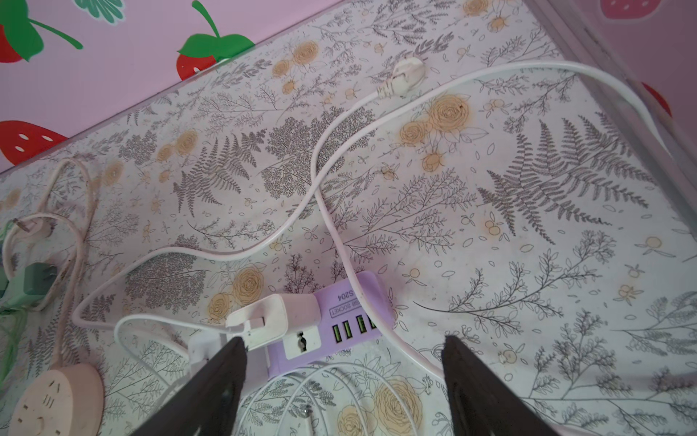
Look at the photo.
Q: Give a pixel on a plug, and its distance along the optical axis in inches. It may not be in the frame, in which case answer can't see it.
A: (275,317), 6 inches
Q: i need the depth for pixel (216,138)
Report lengths in inches. Round it. Tell me briefly.
A: In this image, the depth of pixel (216,138) is roughly 14 inches.
